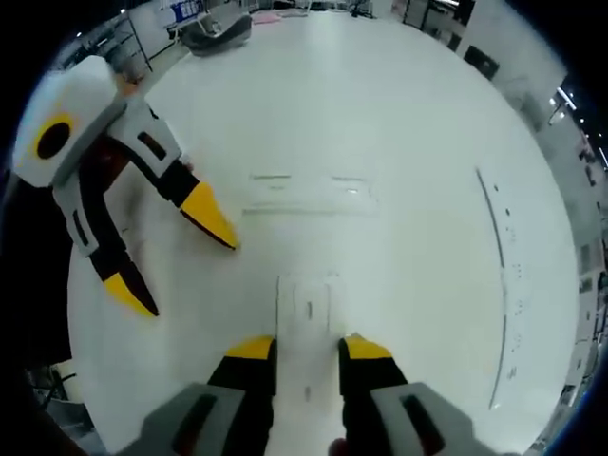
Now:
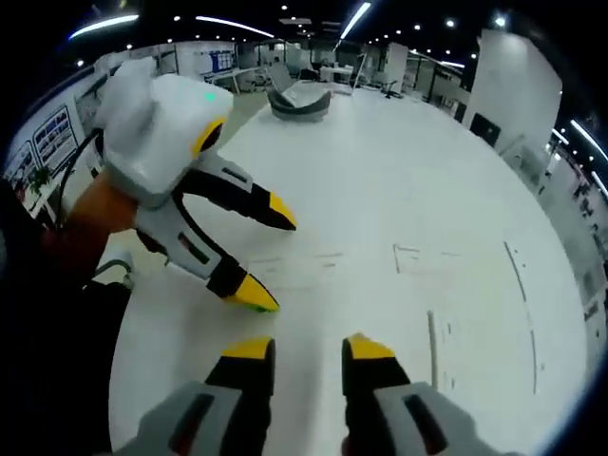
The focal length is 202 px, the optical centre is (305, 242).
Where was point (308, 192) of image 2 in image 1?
[178, 130]
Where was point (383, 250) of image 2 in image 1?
[233, 185]
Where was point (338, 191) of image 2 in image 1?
[211, 119]
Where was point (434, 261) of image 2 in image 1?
[319, 195]
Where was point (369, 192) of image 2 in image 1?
[249, 110]
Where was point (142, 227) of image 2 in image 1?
moved
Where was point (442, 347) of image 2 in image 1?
[302, 339]
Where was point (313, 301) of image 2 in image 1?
[147, 260]
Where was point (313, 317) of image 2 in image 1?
[145, 278]
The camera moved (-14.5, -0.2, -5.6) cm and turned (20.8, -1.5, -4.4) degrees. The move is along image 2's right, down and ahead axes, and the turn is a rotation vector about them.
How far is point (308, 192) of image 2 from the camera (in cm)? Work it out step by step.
In image 1: (178, 130)
Lens distortion: too large to triangulate
Estimated depth: about 28.0 cm
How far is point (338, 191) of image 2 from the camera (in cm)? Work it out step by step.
In image 1: (211, 119)
Lens distortion: too large to triangulate
Estimated depth: about 28.4 cm
